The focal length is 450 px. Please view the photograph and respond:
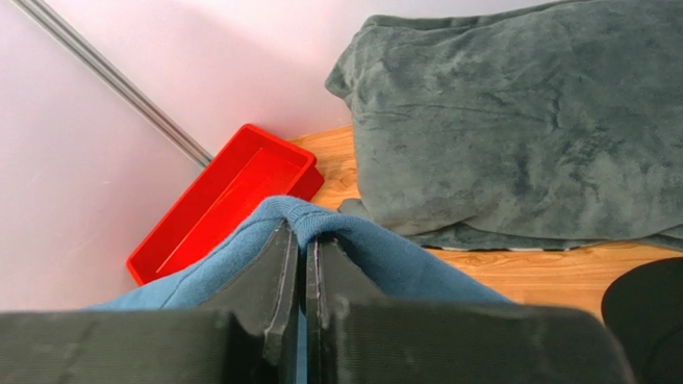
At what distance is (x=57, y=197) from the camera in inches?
35.81

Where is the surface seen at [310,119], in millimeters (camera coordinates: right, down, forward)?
(-73, -169, 1028)

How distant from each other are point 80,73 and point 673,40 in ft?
3.462

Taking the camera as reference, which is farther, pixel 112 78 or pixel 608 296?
pixel 112 78

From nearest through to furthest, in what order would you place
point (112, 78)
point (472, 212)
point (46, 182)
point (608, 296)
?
point (608, 296) < point (472, 212) < point (46, 182) < point (112, 78)

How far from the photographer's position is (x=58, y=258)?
911 mm

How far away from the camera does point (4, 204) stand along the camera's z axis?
82.9cm

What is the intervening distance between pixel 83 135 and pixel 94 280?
327 millimetres

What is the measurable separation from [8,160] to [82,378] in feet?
3.397

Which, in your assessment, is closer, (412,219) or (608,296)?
(608,296)

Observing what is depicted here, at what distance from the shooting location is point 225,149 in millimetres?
1066

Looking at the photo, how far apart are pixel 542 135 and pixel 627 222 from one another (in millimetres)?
140

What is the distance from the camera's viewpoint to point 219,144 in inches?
46.78

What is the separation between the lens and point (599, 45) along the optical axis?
571 mm

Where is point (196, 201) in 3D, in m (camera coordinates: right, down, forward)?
(-0.352, 0.022, 1.059)

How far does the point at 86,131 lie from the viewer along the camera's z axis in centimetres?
96.1

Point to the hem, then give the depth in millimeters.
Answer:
[332, 220], 125 millimeters

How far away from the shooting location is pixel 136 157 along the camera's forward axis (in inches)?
42.07
